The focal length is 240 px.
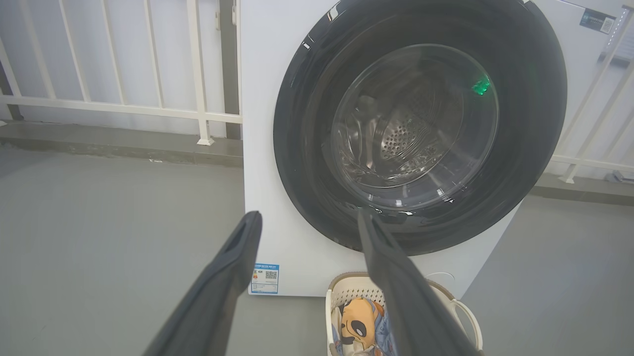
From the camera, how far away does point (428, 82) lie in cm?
41.6

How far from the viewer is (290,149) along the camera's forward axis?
0.398 m

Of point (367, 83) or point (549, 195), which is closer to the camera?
point (367, 83)

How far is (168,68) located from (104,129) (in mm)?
536

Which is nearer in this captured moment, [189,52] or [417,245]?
[417,245]

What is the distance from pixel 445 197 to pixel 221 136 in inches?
43.46

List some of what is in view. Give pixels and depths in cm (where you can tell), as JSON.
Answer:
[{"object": "basket", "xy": [465, 306]}, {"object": "white railing", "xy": [124, 106], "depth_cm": 111.5}, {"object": "clothes", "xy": [358, 321], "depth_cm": 51.7}, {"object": "door", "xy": [306, 149], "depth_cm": 41.8}]

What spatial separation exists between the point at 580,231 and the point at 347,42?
4.657 feet

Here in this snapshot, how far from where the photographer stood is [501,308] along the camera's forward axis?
0.666 meters

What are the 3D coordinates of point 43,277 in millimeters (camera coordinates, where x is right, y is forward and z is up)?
(-695, 589, -278)

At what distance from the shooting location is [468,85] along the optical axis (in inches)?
15.91

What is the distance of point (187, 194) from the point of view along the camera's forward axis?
995mm

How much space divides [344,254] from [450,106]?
36.9 centimetres

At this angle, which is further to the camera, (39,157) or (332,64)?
(39,157)

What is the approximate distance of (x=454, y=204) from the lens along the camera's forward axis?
47.9 centimetres

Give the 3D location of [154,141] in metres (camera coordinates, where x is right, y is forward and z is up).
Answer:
(-0.794, 1.211, 0.141)

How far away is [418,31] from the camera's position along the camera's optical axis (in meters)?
0.351

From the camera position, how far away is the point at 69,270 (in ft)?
2.035
